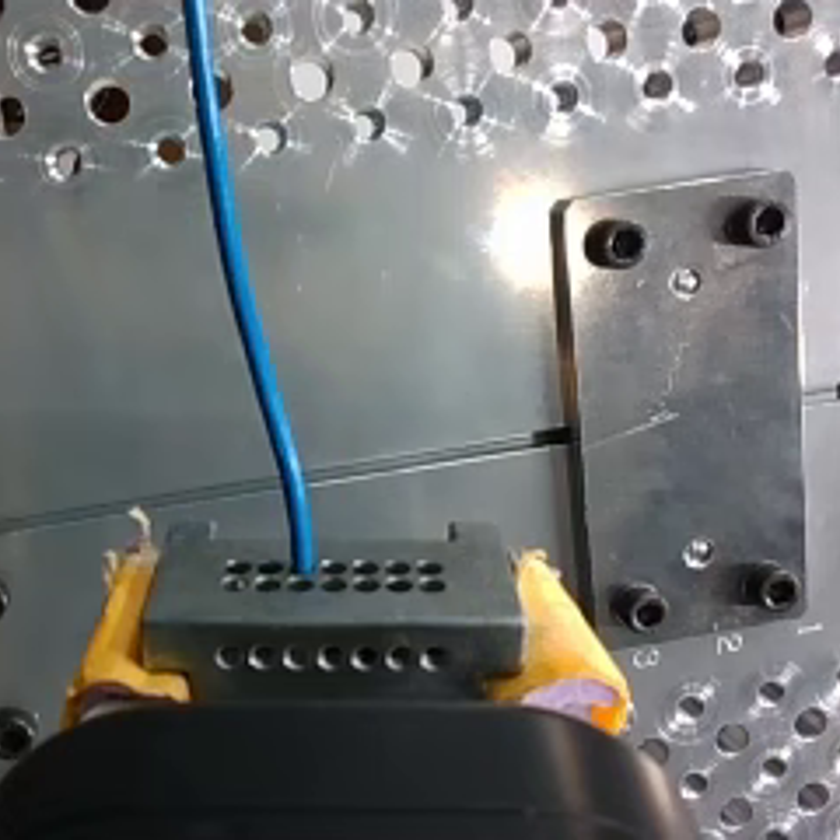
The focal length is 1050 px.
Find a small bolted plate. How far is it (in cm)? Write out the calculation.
Location: (670, 400)
Opposite edges: (670, 184), (695, 632)
Size in the image = √((695 - 670)² + (632 - 184)²) = 449 px
Physical size ≈ 9.9 cm
Depth = focal length × physical size / size in the image = 1050 × 9.9 / 449 = 23.2 cm
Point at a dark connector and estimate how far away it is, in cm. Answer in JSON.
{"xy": [330, 607], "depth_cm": 11.2}
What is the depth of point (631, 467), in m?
0.230
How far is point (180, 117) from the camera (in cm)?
20.6
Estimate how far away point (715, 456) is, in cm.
23.1
